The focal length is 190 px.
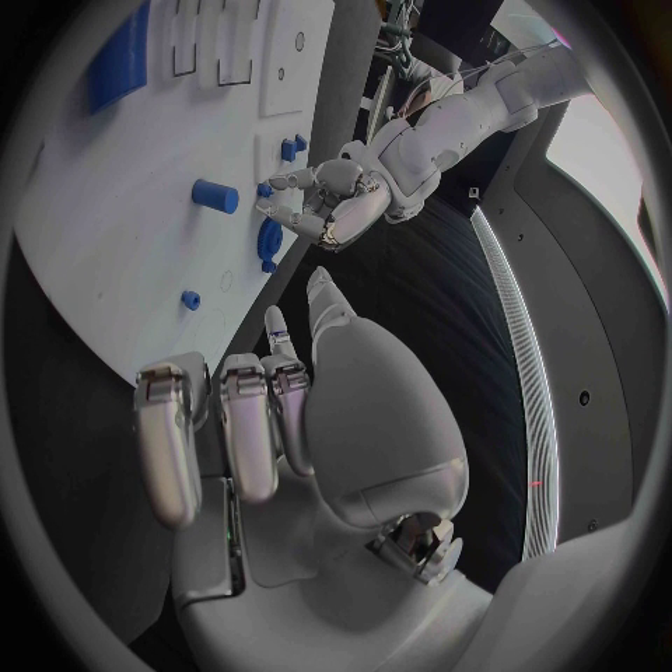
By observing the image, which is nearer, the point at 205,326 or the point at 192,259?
the point at 192,259

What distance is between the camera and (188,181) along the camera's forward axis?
100 millimetres

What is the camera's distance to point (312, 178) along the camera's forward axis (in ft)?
0.689

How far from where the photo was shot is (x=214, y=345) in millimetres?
226

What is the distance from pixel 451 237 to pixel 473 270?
1.374ft

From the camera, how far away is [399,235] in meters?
1.345

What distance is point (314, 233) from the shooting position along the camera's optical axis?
0.663 ft

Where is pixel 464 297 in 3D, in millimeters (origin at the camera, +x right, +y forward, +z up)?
(1023, 1227, 236)

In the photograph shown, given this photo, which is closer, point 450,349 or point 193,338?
point 193,338

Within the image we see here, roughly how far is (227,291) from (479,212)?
352.6 centimetres

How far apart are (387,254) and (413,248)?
0.321 metres

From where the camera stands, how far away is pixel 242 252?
0.736 ft

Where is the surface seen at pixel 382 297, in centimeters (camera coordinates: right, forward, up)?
(27.5, 97.0, 16.3)

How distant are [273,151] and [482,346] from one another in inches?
55.31

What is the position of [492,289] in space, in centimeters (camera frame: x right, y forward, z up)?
(165.9, 150.0, 38.6)

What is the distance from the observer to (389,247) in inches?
47.94

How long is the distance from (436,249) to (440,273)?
29.3cm

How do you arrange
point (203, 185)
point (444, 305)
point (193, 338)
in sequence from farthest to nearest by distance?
point (444, 305)
point (193, 338)
point (203, 185)

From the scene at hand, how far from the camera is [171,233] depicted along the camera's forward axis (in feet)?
0.339

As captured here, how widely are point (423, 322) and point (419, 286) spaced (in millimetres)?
242

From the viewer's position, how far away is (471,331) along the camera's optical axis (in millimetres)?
1068

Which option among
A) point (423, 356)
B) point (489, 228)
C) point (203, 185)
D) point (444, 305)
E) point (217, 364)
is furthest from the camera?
point (489, 228)

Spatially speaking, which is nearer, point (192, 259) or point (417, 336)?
point (192, 259)
